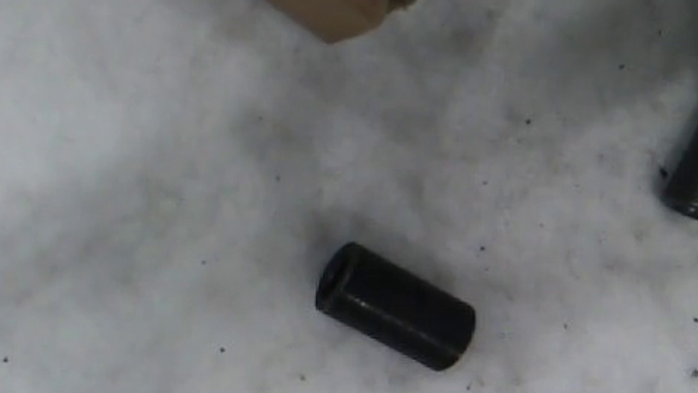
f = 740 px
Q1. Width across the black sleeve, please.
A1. 1.6 cm

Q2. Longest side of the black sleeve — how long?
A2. 3.6 cm

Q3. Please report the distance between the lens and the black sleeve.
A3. 16.1 cm

